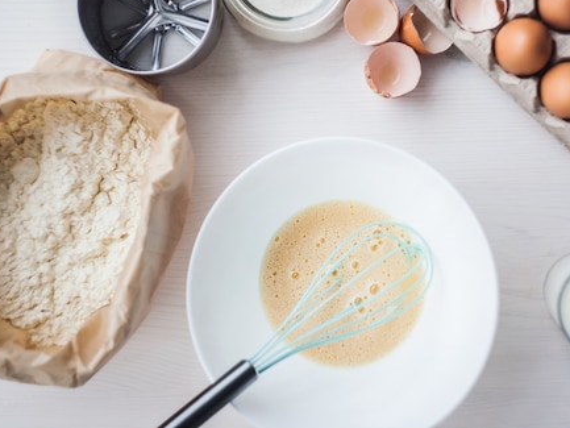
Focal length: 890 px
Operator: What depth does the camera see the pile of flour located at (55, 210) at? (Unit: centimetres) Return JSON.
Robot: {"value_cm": 67.6}
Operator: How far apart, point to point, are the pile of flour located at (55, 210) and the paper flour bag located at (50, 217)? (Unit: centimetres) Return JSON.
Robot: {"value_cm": 0.7}
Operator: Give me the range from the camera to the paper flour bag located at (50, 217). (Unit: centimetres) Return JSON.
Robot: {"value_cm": 67.6}
